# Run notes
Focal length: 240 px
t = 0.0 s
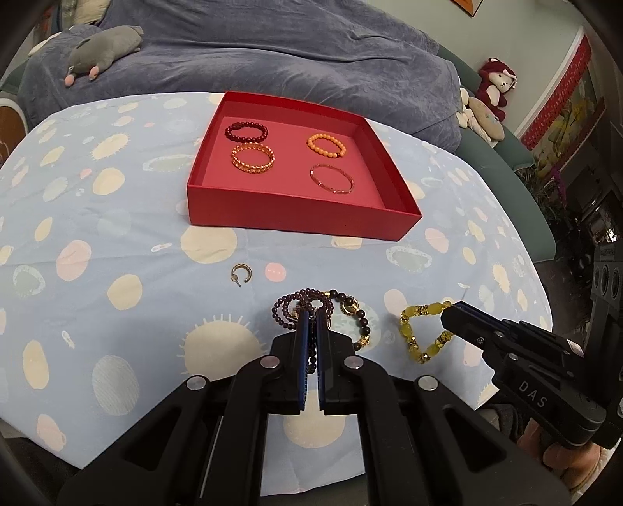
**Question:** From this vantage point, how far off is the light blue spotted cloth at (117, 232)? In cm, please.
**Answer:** about 17.7 cm

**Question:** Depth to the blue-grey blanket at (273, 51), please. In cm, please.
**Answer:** about 84.7 cm

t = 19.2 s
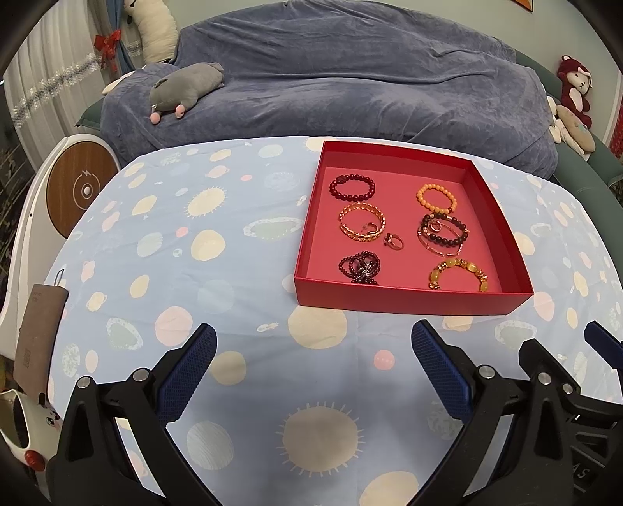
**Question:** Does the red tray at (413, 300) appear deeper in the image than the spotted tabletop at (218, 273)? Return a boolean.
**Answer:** false

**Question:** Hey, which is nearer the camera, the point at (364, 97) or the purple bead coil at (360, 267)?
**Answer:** the purple bead coil at (360, 267)

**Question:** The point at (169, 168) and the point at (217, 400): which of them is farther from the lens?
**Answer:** the point at (169, 168)

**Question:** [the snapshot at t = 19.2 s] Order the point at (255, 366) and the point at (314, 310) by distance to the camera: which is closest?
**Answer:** the point at (255, 366)

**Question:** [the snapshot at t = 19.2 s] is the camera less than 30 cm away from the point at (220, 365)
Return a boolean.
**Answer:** true

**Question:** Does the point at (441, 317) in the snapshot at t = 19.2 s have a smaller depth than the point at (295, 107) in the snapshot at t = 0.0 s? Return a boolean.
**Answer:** true

